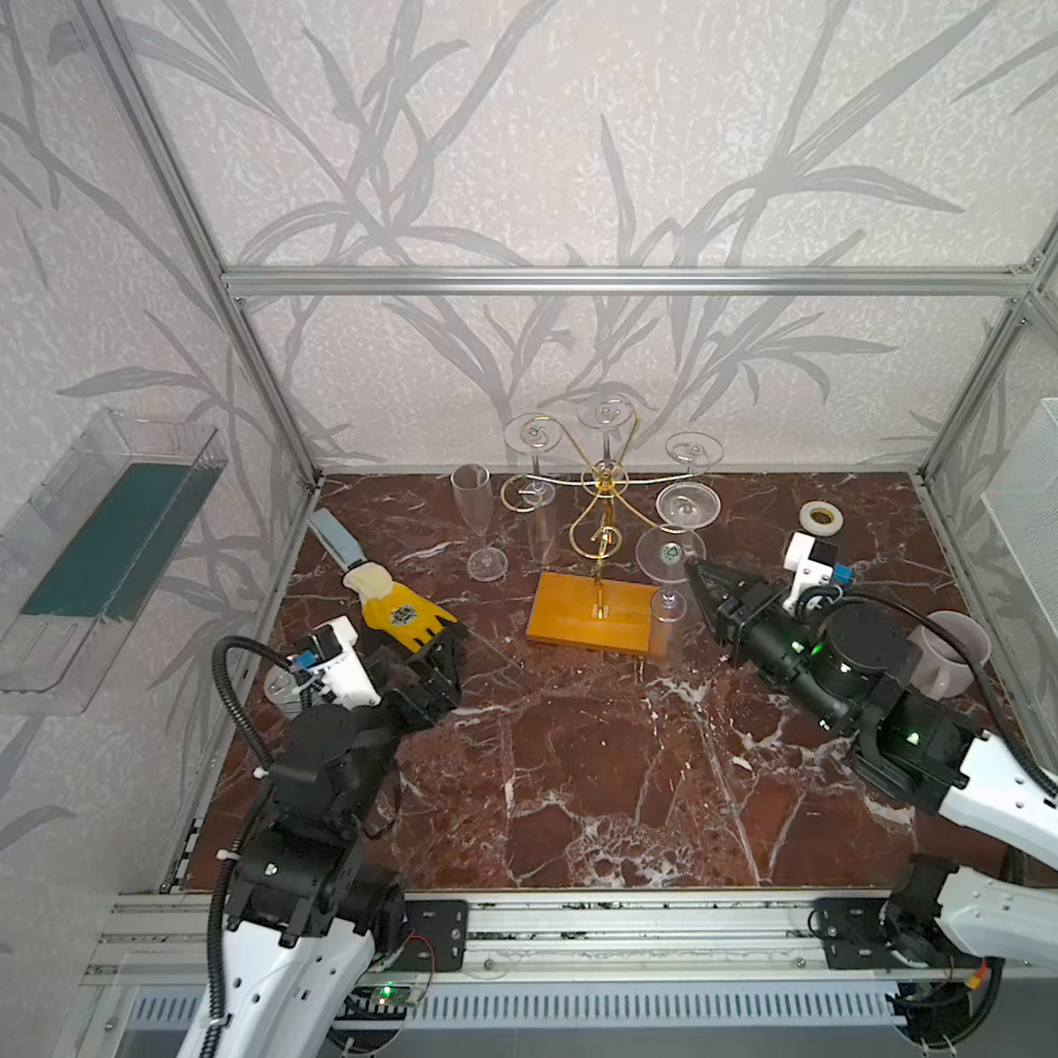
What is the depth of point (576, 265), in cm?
97.2
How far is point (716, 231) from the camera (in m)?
0.94
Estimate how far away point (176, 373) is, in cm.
90.5
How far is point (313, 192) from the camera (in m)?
0.88
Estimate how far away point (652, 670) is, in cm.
97.7
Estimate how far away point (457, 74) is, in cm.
78.8
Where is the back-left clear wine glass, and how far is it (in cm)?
(534, 434), 80.1 cm
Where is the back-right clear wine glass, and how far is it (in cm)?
(697, 452), 80.2 cm
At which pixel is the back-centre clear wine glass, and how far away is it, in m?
(605, 411), 0.827 m
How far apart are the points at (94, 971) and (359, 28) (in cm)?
111.6
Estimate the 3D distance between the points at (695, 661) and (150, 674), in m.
0.74
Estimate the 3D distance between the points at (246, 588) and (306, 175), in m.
0.63
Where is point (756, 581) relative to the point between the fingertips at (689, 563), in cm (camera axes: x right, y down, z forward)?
5.6, 1.4, -4.8
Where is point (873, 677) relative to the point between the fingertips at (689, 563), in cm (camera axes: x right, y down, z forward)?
11.3, 7.6, -17.2
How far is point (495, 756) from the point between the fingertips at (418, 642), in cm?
25.4
